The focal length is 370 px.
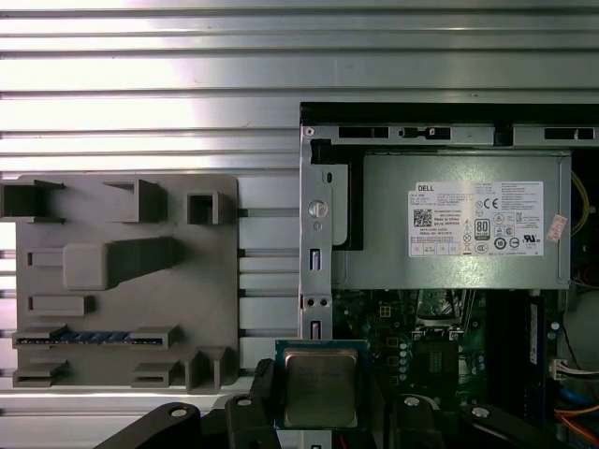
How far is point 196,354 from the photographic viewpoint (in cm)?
34.2

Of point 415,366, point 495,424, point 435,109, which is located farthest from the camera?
point 415,366

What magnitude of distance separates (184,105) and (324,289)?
0.264m

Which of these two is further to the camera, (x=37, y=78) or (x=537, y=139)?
(x=37, y=78)

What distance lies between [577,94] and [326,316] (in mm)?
363

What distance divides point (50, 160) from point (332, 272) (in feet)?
1.073

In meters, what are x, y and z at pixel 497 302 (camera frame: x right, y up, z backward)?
(0.188, -0.070, -0.349)

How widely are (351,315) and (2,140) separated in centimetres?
38.8

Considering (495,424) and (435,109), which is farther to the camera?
(435,109)

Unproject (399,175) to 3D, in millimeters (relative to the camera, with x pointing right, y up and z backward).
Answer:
(56, 30, -208)

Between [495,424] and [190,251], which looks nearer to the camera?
[495,424]

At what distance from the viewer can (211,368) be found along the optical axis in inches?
13.70

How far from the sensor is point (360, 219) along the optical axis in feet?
0.649

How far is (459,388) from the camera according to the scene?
0.352m

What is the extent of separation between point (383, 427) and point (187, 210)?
0.837ft

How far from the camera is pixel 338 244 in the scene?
0.197 meters

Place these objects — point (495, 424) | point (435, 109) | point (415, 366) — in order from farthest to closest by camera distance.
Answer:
point (415, 366), point (435, 109), point (495, 424)

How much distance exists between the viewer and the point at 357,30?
1.201 feet

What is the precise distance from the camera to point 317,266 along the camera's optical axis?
7.69 inches

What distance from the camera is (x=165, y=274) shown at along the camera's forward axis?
0.361 metres

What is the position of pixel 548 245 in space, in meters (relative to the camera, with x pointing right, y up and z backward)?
(0.142, -0.009, -0.209)

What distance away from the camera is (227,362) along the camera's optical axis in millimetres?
358

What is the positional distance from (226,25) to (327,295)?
30.6 centimetres
